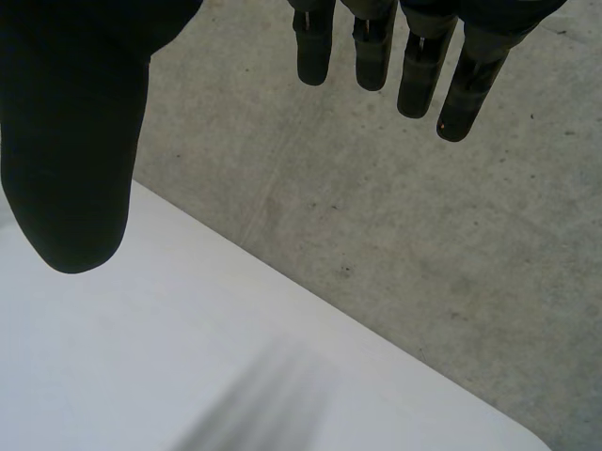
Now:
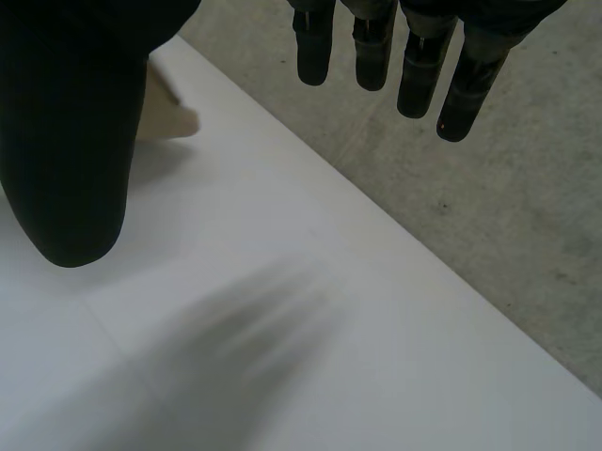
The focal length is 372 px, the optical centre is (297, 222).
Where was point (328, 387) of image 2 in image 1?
out of view
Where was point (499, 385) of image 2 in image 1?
[420, 435]
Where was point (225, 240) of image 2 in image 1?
[131, 353]
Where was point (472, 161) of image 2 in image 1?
[361, 225]
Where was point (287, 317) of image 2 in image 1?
[203, 421]
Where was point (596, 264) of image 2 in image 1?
[478, 299]
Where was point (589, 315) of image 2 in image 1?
[484, 345]
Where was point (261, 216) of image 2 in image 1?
[169, 317]
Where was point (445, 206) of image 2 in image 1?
[347, 269]
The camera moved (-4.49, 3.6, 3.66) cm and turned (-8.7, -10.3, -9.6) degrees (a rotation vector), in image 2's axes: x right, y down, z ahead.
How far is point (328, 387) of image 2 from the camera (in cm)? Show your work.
Same point in image 1: out of view, so can't triangulate
Depth ≈ 36.0 cm
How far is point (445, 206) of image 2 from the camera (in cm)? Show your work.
Same point in image 1: (347, 269)
Lens distortion: small
Corrected for the turn = (347, 269) rotated by (8.7, 10.3, 9.6) degrees = (412, 227)
Parallax in x = 412 - 445 = -33 px
Pixels from centre = 412 - 297 = 115 px
Depth = (focal length · move right - pixels from centre · move ahead) / parallax = (372 · (-4.49) - 115 · 3.66) / (-33) = (-1670.28 - 420.9) / (-33) = -2091.18 / (-33) = 63.4 cm
